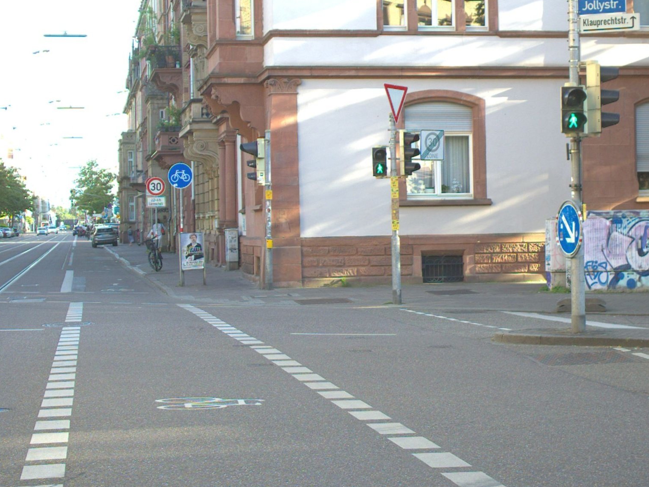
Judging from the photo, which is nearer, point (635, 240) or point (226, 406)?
point (226, 406)

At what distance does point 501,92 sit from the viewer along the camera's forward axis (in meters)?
33.1

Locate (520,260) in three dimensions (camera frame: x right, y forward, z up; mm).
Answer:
(4439, 33152, -376)

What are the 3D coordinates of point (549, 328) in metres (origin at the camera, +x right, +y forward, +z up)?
(3.20, 20.76, -1.19)

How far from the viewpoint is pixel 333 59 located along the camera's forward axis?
32.6m

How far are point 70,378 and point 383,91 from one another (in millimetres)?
19595

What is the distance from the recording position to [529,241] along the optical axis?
3319 cm

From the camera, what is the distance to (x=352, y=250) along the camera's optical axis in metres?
32.6

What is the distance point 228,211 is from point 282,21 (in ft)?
58.1

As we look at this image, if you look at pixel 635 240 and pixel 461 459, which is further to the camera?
pixel 635 240

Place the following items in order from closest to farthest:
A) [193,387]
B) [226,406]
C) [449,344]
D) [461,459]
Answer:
[461,459], [226,406], [193,387], [449,344]

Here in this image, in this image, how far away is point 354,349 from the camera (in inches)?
661

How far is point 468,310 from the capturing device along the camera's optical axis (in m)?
26.0

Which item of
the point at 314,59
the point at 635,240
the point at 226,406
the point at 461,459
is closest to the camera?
the point at 461,459

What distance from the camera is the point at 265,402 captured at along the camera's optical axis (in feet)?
39.6

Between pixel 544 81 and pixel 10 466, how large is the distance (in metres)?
25.8

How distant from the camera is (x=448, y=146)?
92.4 feet

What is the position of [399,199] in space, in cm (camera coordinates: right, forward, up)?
(167, 3279, 99)

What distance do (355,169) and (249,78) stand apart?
11.2ft

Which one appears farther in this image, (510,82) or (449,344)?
(510,82)

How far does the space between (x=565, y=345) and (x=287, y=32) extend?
55.8 feet

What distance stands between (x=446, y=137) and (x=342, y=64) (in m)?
5.23

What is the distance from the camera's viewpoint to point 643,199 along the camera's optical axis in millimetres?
33503
